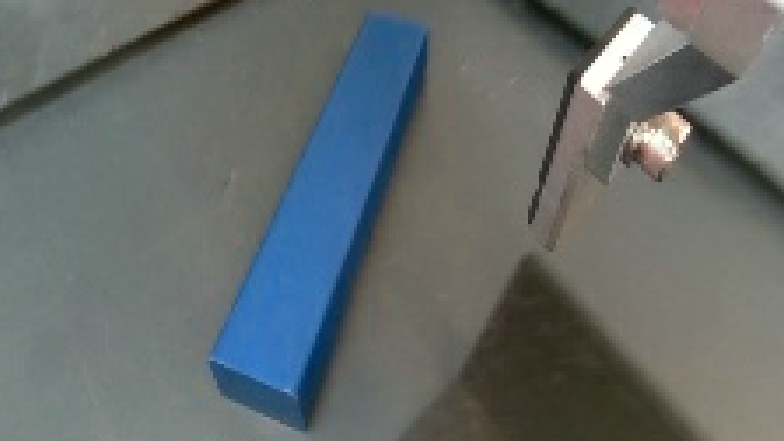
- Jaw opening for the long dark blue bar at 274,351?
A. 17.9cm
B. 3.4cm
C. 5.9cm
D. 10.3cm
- B.
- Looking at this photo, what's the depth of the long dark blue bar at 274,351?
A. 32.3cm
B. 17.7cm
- B.
